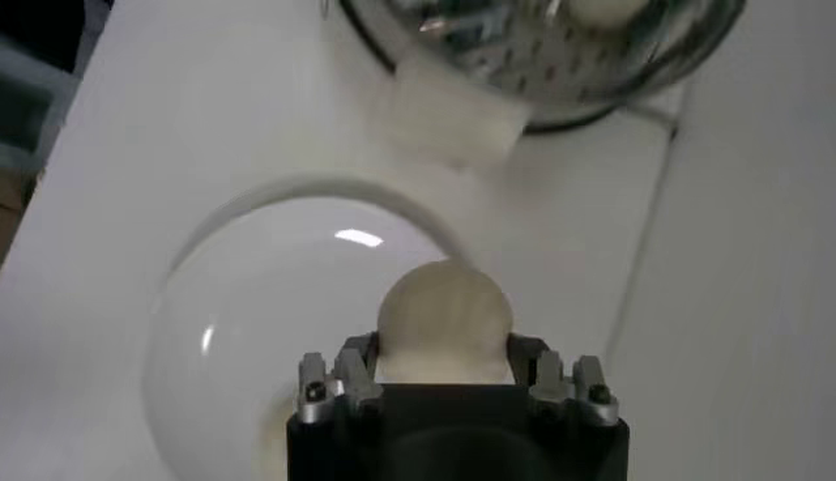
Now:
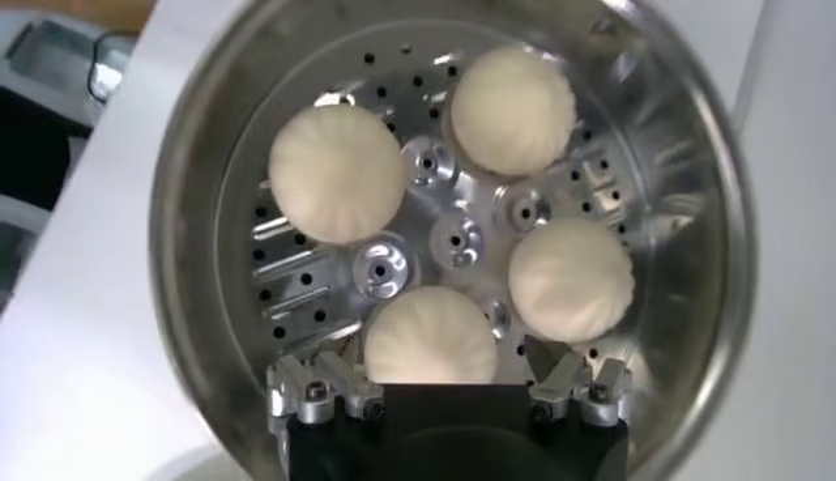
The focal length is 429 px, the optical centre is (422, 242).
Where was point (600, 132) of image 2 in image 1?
out of view
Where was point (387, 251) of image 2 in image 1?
out of view
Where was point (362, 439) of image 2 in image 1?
on the gripper
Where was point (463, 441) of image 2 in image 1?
on the gripper
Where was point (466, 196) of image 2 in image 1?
out of view
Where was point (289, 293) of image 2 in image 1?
out of view
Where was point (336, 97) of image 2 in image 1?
out of view
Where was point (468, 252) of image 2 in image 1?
out of view
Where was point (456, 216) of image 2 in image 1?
out of view
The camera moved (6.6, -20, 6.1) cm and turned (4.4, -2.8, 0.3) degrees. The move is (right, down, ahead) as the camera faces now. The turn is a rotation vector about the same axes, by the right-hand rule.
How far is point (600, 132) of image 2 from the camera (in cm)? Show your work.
In image 1: out of view, so can't triangulate
Estimated depth: about 28.7 cm
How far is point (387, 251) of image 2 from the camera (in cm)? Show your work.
In image 1: out of view, so can't triangulate
Estimated depth: about 25.4 cm
